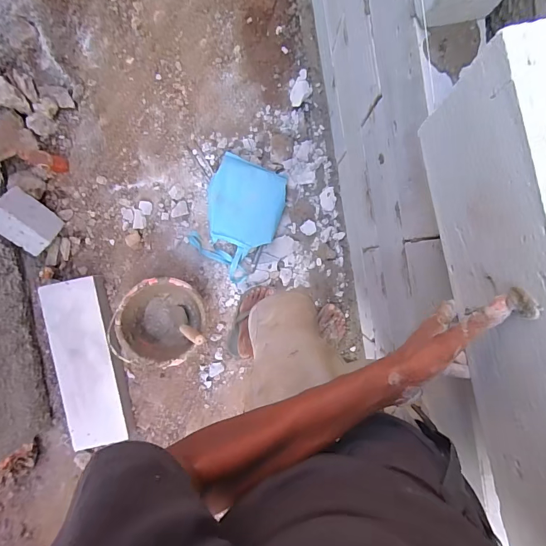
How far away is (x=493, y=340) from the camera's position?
1.313 feet

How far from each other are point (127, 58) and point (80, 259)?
0.697 meters

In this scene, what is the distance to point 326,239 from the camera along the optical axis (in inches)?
51.89

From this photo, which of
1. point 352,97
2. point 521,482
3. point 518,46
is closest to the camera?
point 518,46

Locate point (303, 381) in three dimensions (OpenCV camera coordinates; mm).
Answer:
(45, 159, 546)

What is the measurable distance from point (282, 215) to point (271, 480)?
1045 millimetres

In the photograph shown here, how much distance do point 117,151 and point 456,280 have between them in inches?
47.20

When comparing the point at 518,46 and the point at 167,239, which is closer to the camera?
the point at 518,46

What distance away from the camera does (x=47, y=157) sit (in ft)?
3.831

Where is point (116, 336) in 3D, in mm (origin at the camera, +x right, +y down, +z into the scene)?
(-482, 194, 1146)

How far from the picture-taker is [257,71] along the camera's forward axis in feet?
4.177

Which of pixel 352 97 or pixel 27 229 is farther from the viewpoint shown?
pixel 27 229

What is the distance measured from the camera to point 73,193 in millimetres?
1301

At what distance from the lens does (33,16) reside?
1216 mm

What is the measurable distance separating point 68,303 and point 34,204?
33.7 cm

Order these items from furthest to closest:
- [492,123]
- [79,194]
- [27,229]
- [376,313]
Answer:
[79,194] > [27,229] > [376,313] > [492,123]

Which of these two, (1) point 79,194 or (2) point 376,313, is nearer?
(2) point 376,313

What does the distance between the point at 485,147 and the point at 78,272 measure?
1308 mm

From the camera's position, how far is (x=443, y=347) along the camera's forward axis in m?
0.375

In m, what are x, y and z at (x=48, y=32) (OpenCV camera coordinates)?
(-0.741, -0.794, 1.228)

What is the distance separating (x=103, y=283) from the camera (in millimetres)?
1310

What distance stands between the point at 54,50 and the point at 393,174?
1213 millimetres

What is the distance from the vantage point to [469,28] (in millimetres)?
523
